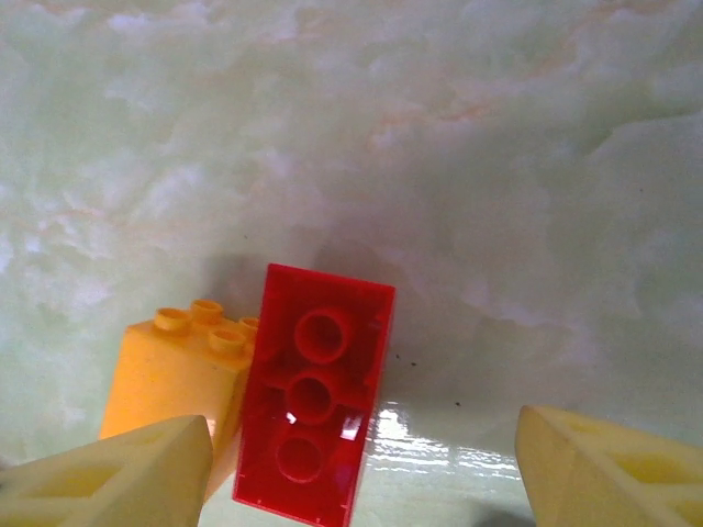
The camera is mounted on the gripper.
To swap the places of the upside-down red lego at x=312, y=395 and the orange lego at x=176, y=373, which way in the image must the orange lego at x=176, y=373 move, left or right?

Right

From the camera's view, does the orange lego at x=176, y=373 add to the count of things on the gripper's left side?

Yes

